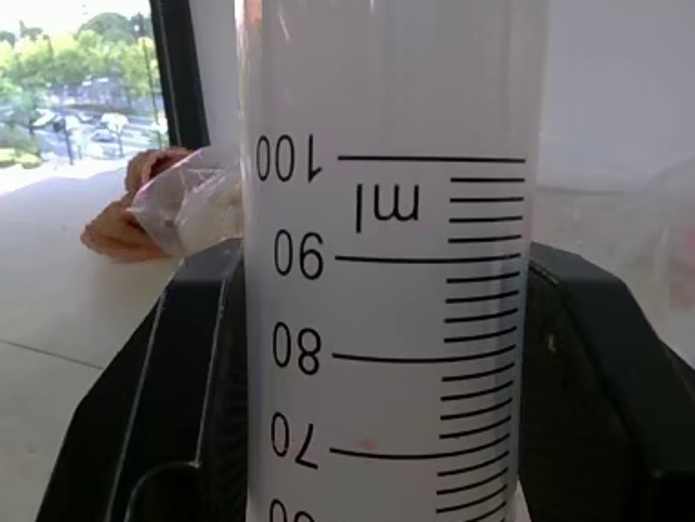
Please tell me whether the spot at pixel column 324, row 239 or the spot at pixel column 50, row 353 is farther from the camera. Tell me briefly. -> The more distant is the spot at pixel column 50, row 353.
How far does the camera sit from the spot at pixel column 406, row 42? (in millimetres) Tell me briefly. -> 71 mm.
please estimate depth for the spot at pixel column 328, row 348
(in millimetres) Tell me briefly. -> The depth is 76 mm.
